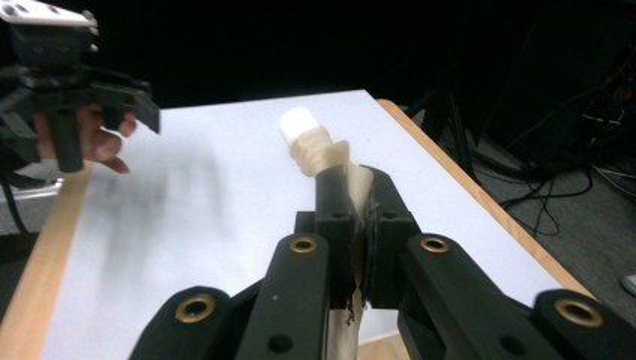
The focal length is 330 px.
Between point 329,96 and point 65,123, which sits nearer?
point 65,123

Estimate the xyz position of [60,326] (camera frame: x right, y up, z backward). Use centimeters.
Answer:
(-23.2, -13.3, -29.2)

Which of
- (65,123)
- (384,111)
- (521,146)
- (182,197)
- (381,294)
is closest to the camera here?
(381,294)

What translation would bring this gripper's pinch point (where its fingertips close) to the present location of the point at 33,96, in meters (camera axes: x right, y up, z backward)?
(-0.251, 0.077, -0.164)

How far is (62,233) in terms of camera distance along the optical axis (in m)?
0.390

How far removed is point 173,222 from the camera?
39.4 cm

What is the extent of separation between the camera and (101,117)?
13.77 inches

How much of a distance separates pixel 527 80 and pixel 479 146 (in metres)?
0.379

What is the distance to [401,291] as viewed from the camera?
0.259 feet

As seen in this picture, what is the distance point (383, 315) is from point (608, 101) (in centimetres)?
164.6

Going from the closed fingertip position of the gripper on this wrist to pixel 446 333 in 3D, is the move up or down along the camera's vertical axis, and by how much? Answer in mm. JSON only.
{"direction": "down", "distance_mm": 19}

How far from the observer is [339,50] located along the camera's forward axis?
122.4 centimetres

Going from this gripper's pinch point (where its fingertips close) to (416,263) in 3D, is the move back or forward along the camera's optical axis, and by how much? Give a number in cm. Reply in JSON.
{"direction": "back", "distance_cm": 4.5}

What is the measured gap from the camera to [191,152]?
504 mm

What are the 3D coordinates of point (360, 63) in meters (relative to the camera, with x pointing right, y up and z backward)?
(0.173, 0.463, -1.300)

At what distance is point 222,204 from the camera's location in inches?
16.53

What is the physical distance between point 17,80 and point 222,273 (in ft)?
0.832

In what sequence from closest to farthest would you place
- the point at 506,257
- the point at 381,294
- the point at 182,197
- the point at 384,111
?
the point at 381,294, the point at 506,257, the point at 182,197, the point at 384,111

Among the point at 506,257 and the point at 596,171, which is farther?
the point at 596,171

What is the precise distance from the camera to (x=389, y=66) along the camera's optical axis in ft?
4.506

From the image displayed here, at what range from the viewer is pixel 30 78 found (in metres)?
0.280

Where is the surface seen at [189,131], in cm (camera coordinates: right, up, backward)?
(-21.5, 8.1, -54.7)

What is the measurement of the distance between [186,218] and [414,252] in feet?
1.243

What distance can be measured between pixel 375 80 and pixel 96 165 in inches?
45.23

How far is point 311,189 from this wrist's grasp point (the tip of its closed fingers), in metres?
0.340

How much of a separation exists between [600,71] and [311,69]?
1.041 metres

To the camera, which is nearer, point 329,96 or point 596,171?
point 329,96
